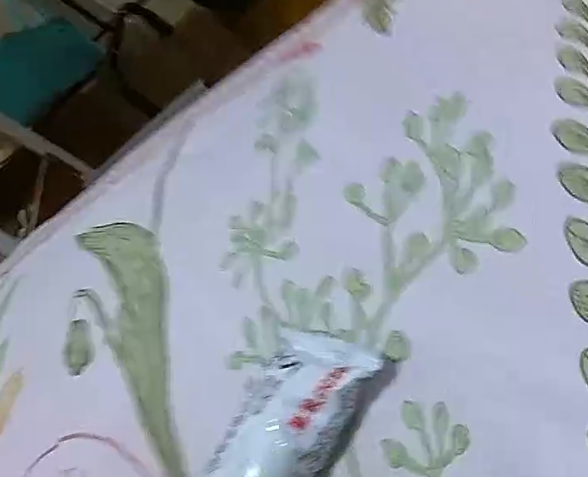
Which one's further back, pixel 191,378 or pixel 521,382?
pixel 191,378
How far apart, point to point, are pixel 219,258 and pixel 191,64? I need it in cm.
124.5
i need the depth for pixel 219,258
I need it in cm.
27.8
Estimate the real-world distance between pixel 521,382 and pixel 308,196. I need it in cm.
12.5
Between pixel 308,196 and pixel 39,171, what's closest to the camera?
pixel 308,196
